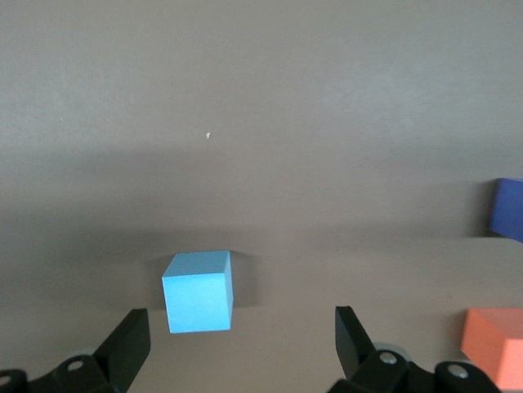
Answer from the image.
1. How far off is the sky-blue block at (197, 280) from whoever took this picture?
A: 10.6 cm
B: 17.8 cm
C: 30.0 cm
C
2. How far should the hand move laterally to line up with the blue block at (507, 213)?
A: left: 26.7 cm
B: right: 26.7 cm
B
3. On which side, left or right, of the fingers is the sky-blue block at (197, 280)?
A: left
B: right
A
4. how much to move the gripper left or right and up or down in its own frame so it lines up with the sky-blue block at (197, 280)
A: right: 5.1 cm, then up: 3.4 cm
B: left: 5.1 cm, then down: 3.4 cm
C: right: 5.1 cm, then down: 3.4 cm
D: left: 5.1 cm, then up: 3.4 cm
B
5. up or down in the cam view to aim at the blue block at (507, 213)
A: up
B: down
A
